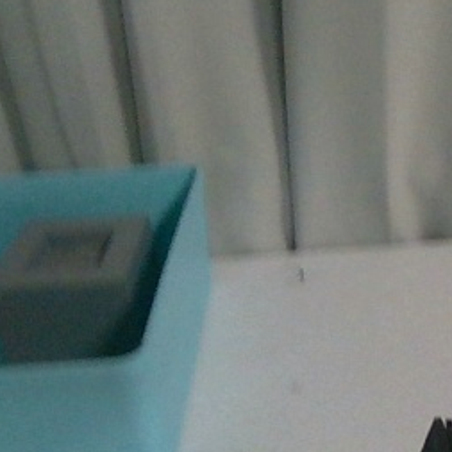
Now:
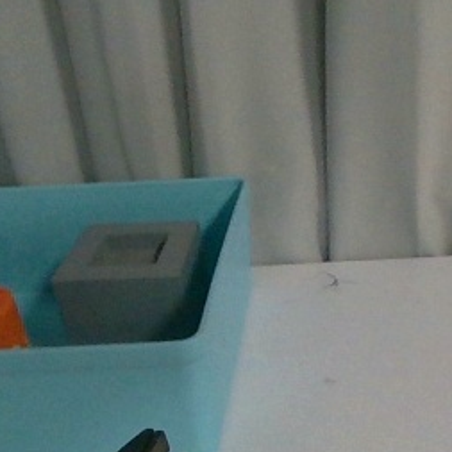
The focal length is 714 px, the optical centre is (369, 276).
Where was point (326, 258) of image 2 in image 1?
[291, 245]
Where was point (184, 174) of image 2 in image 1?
[133, 159]
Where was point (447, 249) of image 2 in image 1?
[421, 232]
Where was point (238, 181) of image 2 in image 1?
[191, 171]
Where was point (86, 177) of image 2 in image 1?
[23, 164]
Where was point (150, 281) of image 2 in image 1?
[93, 285]
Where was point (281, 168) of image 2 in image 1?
[239, 153]
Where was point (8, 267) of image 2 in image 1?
out of view
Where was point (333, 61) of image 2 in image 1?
[291, 35]
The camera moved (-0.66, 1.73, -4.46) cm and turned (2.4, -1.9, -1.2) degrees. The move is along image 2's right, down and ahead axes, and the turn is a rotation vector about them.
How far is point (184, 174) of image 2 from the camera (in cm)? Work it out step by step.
In image 1: (133, 159)
Lens distortion: small
With the camera's turn undone = (133, 159) rotated by (-2.4, 1.9, 1.2) degrees = (162, 186)
Parallax in x = 162 - 184 = -22 px
Pixels from centre = 162 - 369 = -207 px
Depth = (focal length * move right - pixels from centre * move ahead) / parallax = (714 * (-0.66) - (-207) * (-4.46)) / (-22) = (-471.24 - 923.22) / (-22) = -1394.46 / (-22) = 63.4 cm
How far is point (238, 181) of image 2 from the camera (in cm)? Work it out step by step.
In image 1: (191, 171)
Lens distortion: small
With the camera's turn undone = (191, 171) rotated by (-2.4, 1.9, 1.2) degrees = (219, 199)
Parallax in x = 219 - 238 = -19 px
Pixels from centre = 219 - 369 = -150 px
Depth = (focal length * move right - pixels from centre * move ahead) / parallax = (714 * (-0.66) - (-150) * (-4.46)) / (-19) = (-471.24 - 669) / (-19) = -1140.24 / (-19) = 60.0 cm
